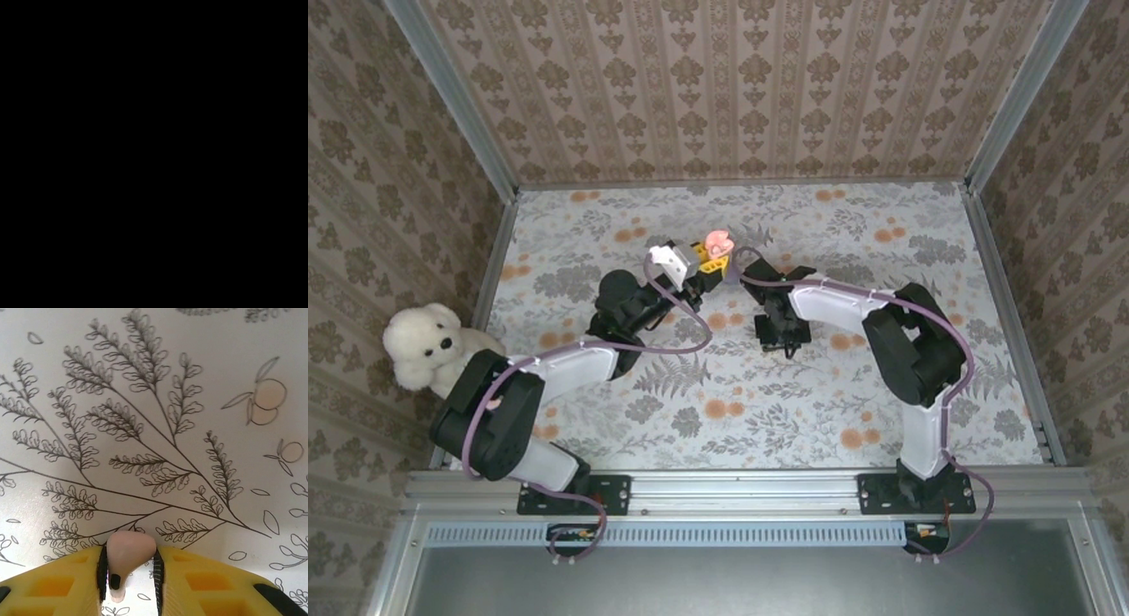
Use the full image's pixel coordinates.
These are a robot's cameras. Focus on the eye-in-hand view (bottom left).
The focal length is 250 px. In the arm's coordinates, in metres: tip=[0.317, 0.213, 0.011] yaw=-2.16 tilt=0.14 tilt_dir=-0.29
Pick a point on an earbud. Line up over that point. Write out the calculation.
Earbud: at (128, 550)
Spot straight below the gripper: (130, 557)
Gap right in the image ≈ 0.000 m
Gap up in the image ≈ 0.007 m
Image right, in the arm's axes = (cos(yaw), sin(yaw)) = (cos(-2.16), sin(-2.16)) = (-0.556, -0.831)
Image up, in the arm's axes = (-sin(yaw), cos(yaw)) = (0.831, -0.556)
Move = gap right × image right + gap up × image up = 0.000 × (-0.556, -0.831) + 0.007 × (0.831, -0.556) = (0.006, -0.004) m
Goal = tip + move = (0.317, 0.213) + (0.006, -0.004) = (0.323, 0.209) m
Distance to move = √(0.006² + (-0.004)²) = 0.007 m
Already lined up (within 0.02 m)? 0.007 < 0.02, so yes
